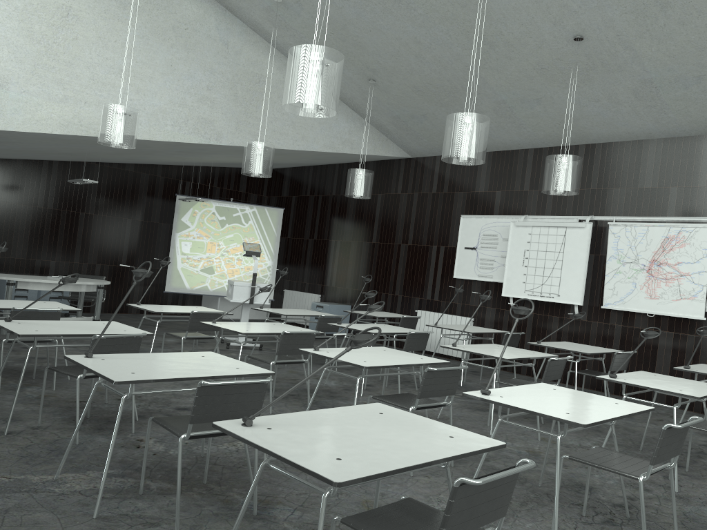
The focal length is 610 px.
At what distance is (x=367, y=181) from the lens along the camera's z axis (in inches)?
324

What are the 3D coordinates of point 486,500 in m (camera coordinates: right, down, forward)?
(0.43, 0.76, 1.96)

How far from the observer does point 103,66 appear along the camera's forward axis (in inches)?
269

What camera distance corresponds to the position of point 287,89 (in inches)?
151

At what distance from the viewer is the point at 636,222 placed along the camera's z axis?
770cm

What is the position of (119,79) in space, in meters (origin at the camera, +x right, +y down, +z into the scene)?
(-2.67, -2.12, 6.96)

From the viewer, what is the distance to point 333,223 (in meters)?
11.8

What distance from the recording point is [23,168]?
32.7 ft

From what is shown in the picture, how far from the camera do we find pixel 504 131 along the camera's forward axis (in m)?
8.66

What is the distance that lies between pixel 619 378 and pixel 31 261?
9.26 m

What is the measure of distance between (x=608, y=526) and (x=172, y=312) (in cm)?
432

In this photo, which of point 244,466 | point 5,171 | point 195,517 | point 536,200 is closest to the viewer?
point 195,517

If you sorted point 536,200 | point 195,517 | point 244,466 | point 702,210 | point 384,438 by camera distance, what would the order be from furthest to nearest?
point 536,200 → point 702,210 → point 244,466 → point 195,517 → point 384,438

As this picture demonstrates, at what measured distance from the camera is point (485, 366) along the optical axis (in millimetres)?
5336

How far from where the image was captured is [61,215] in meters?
10.4

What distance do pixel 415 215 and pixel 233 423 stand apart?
8292 millimetres

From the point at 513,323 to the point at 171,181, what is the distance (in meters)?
6.97

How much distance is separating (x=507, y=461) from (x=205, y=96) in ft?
18.7

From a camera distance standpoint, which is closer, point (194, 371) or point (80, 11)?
point (194, 371)

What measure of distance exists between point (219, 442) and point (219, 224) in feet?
25.2

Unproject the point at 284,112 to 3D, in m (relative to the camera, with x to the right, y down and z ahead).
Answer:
(-0.96, -2.14, 8.59)

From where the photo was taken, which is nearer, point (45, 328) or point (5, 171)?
point (45, 328)
